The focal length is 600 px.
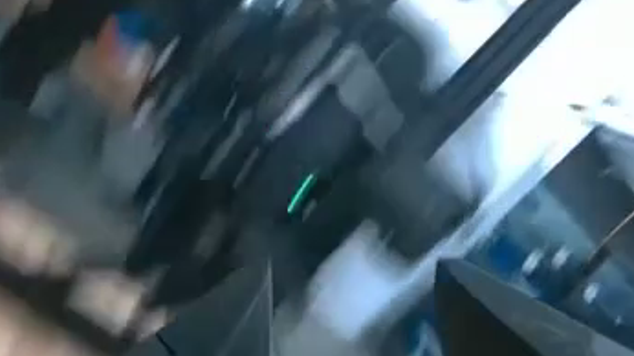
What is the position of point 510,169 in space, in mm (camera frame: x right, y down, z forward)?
(1376, -59, 4258)

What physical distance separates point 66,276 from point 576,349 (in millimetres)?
712

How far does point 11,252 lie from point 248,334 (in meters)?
0.66

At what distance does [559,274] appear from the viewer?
14.835ft

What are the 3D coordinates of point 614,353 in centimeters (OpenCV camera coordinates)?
(3.5, 2.1, 7.0)

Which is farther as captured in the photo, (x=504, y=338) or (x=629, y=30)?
(x=629, y=30)

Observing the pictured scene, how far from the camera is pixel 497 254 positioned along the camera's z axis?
457.2cm

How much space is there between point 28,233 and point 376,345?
13.271ft

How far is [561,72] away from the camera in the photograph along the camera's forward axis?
366.6 cm

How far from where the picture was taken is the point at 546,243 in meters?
4.53

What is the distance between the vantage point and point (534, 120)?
4.16m

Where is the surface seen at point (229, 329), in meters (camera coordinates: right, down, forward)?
(-0.011, 0.019, 0.076)

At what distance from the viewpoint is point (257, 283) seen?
0.09m

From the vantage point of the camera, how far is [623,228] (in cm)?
446.8

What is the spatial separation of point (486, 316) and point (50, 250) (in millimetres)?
738

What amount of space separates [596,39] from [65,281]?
3543 mm

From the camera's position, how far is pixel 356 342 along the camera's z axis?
14.851ft

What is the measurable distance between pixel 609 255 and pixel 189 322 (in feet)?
16.24

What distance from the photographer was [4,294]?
60.1 centimetres
